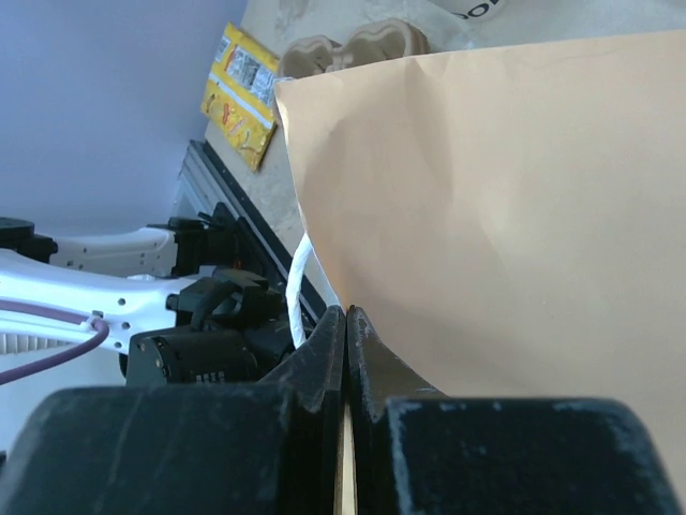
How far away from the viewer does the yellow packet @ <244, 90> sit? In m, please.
0.684 m

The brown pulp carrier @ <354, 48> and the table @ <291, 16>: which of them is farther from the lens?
the table

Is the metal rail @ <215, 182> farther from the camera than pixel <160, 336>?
yep

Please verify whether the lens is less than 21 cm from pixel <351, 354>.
yep

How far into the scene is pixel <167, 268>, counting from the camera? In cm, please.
60.3 cm

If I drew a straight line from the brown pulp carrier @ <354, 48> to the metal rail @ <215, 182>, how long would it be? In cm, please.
44.3 cm

